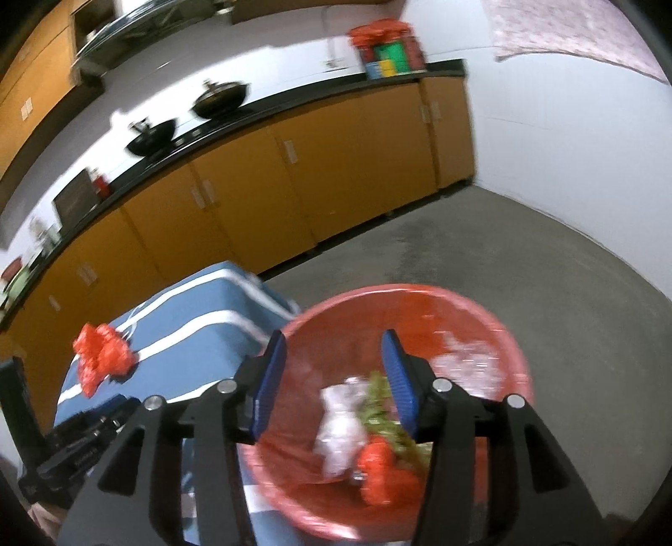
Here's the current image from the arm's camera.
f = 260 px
What's nearer the camera in this picture, point (476, 101) or point (246, 143)? point (246, 143)
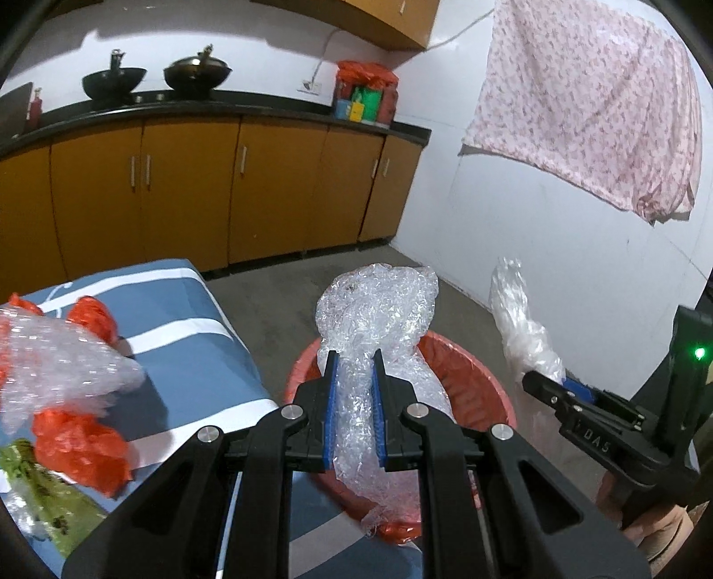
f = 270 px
What's nearer the camera in this picture, point (371, 196) or point (435, 336)? point (435, 336)
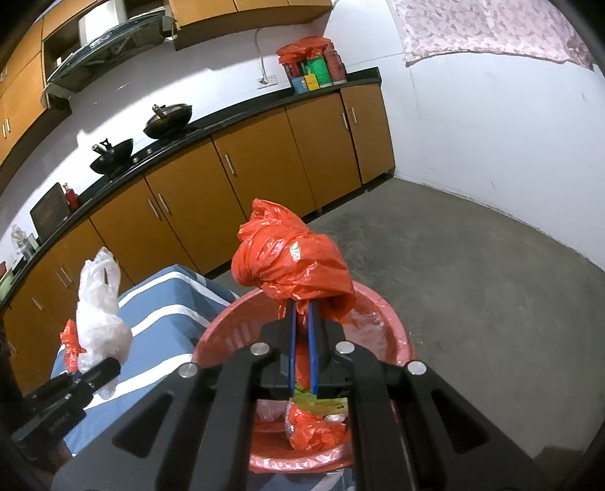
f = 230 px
What's nearer the camera in this picture, point (304, 428) or point (113, 347)? point (113, 347)
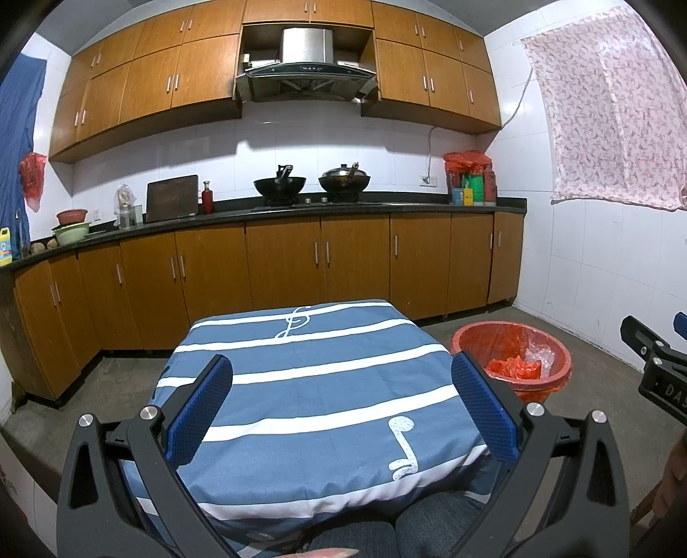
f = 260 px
What's nearer the camera in this picture, point (247, 83) or point (350, 324)? point (350, 324)
